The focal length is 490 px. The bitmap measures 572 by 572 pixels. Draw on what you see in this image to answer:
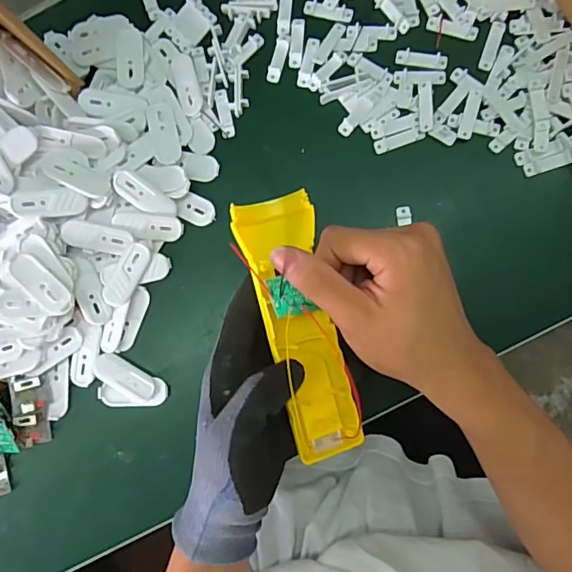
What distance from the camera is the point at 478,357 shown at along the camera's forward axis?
288mm

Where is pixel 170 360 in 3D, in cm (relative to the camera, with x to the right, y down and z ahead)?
(-8.5, 5.5, 36.5)

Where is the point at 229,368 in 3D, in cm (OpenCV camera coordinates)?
(-3.4, 4.9, 29.4)

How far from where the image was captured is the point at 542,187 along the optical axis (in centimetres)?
34.6

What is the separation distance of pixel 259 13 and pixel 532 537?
415 millimetres

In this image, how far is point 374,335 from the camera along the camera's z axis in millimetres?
271

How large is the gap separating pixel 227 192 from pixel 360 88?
4.81 inches

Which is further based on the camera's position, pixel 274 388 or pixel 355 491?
pixel 355 491

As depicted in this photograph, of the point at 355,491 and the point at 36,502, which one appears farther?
the point at 355,491

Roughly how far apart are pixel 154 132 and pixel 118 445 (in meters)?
0.230

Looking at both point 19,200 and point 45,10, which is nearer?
point 19,200

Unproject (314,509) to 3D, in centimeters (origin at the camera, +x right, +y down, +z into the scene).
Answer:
(2.4, 19.3, 42.9)

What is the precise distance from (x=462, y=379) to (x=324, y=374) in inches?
3.23

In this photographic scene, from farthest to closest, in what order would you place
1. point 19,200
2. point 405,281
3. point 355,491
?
point 355,491 > point 19,200 > point 405,281

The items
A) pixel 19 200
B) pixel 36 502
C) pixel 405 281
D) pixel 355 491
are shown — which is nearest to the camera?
pixel 405 281

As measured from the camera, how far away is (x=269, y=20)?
1.193 ft

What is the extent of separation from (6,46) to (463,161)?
1.058 feet

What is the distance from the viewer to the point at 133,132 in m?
0.358

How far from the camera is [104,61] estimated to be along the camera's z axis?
36.8 cm

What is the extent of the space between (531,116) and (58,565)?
459 mm

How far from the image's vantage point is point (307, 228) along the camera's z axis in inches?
11.93

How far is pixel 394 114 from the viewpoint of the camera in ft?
1.157

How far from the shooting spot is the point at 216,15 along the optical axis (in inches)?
14.41
